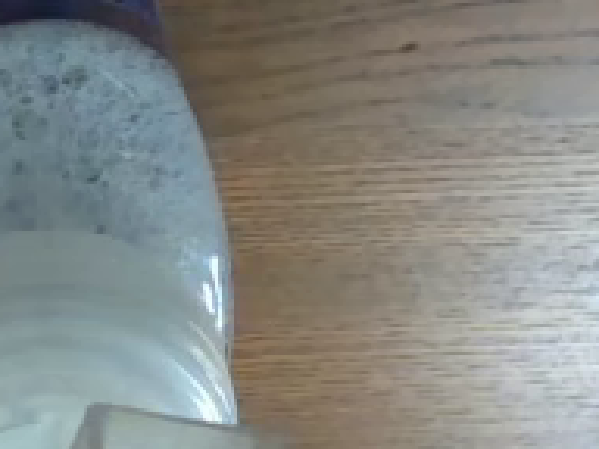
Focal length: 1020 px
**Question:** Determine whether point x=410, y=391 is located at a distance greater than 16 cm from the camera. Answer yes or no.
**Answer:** Yes.

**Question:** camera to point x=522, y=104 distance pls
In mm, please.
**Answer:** About 244 mm.

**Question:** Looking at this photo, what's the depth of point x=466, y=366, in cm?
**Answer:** About 27.9 cm.

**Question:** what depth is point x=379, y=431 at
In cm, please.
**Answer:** About 28.4 cm.

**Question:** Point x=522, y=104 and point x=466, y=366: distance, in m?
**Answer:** About 0.073 m.

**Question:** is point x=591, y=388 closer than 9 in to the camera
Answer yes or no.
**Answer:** No.

